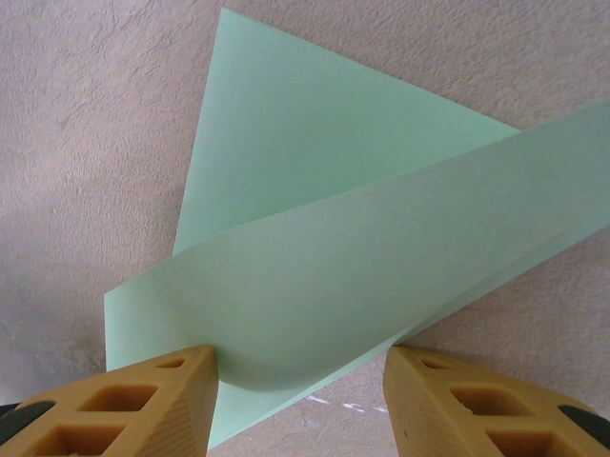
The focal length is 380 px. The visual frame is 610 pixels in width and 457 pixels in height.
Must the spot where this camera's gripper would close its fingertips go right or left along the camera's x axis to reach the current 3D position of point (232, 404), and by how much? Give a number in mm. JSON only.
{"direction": "left", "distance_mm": 20}

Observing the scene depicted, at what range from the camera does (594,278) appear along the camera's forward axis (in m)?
0.07

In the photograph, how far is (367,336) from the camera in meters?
0.08

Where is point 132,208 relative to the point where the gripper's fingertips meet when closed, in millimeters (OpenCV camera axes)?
(-47, -39, 8)

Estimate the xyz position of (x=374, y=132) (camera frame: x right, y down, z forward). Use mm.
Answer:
(13, -17, 70)

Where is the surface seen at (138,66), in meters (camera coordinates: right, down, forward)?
(-0.037, -0.036, 0.085)

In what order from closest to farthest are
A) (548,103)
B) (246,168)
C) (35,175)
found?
(548,103) → (246,168) → (35,175)

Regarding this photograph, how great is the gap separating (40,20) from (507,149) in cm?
10.7

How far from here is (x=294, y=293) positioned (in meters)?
0.08

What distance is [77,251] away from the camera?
116mm

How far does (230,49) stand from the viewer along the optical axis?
76mm

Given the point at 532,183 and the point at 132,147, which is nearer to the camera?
the point at 532,183

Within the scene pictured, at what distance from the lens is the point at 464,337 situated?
82 mm

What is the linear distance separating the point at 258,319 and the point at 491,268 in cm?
5.1

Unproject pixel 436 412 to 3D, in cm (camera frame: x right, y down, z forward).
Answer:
(2.3, 3.2, 6.5)

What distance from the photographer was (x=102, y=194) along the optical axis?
103mm

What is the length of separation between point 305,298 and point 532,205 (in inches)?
1.87

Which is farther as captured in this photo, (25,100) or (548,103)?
(25,100)

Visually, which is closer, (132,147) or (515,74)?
(515,74)

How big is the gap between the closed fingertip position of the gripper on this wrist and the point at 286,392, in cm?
1.2

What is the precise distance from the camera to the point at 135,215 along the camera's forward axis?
0.335 ft

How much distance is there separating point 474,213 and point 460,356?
3.6cm

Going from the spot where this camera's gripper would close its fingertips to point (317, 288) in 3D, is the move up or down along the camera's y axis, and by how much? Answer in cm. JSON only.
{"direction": "up", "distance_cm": 2.0}

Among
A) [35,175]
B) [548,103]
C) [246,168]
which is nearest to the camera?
[548,103]

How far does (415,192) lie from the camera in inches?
2.77

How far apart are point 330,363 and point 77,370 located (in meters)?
0.11

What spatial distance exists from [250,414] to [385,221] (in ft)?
0.23
